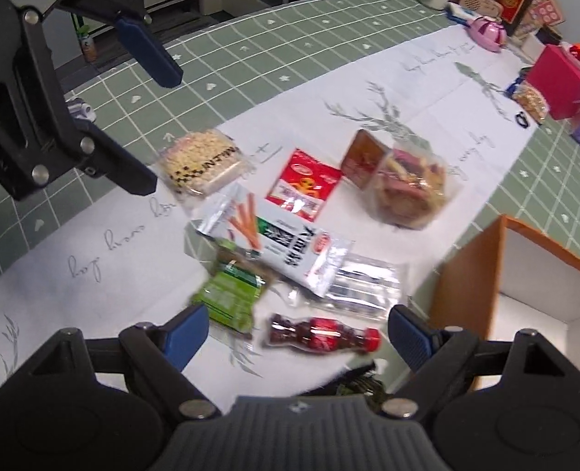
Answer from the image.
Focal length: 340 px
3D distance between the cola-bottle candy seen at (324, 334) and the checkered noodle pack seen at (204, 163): 21.2 centimetres.
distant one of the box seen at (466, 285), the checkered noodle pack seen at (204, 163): The checkered noodle pack.
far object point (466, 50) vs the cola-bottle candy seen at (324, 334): Point (466, 50).
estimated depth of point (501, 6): 64.4 centimetres.
